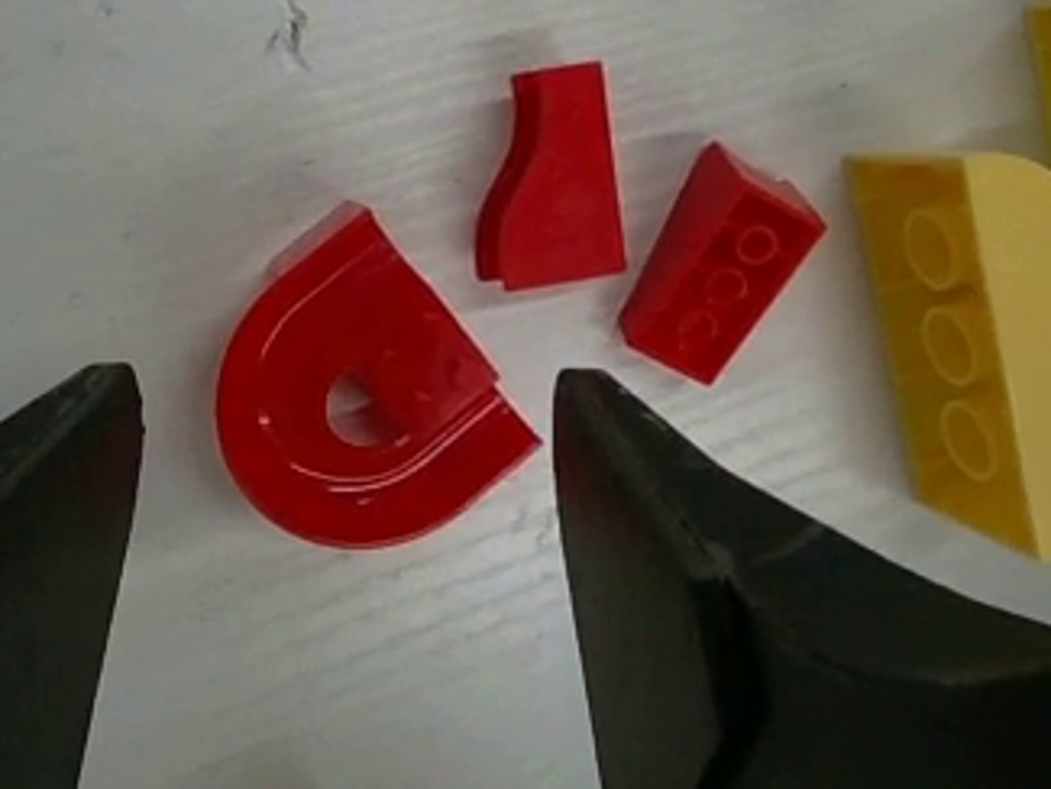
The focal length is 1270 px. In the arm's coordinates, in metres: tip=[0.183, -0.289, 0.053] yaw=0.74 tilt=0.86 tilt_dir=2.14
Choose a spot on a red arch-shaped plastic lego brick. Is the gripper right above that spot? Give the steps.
Red arch-shaped plastic lego brick: pixel (344, 318)
Where the gripper would land: (330, 363)
Gap right in the picture: about 0.003 m
Gap up in the picture: about 0.006 m
Picture right, in the arm's axes = (cos(yaw), sin(yaw)) = (cos(0.74), sin(0.74)) = (0.738, 0.674)
Picture up, in the arm's axes = (-sin(yaw), cos(yaw)) = (-0.674, 0.738)
Move = gap right * picture right + gap up * picture up = 0.003 * (0.738, 0.674) + 0.006 * (-0.674, 0.738) = (-0.002, 0.006) m
New position = tip + move = (0.183, -0.289) + (-0.002, 0.006) = (0.181, -0.283) m
Distance to move = sqrt((-0.002)^2 + 0.006^2) = 0.006 m
Lined up (within 0.02 m)? 0.006 < 0.02, so yes
